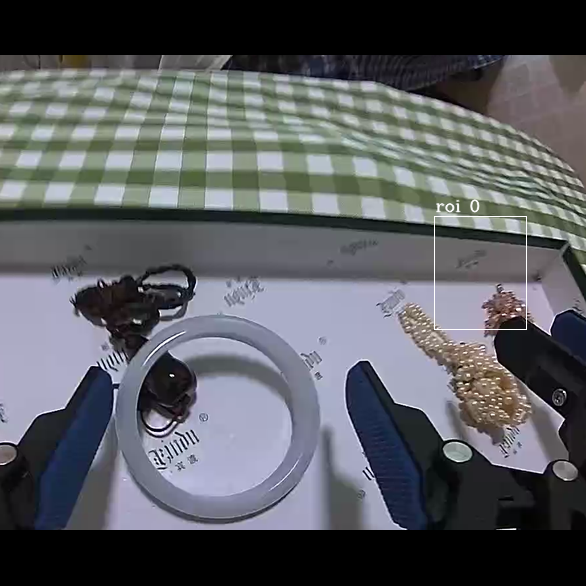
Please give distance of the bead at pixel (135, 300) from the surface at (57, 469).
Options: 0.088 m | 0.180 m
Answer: 0.088 m
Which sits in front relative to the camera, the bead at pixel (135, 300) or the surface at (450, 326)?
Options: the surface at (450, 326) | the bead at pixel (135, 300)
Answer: the bead at pixel (135, 300)
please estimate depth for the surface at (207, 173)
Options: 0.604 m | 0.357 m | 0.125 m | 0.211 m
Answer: 0.211 m
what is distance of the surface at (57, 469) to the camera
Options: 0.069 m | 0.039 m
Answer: 0.069 m
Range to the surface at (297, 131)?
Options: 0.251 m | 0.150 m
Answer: 0.251 m
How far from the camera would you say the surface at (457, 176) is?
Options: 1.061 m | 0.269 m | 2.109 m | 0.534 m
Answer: 0.269 m
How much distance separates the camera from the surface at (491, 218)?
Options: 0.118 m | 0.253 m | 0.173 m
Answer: 0.253 m
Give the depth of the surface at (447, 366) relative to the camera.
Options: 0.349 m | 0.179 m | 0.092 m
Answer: 0.179 m
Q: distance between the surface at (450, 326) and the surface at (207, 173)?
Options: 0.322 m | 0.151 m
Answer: 0.151 m
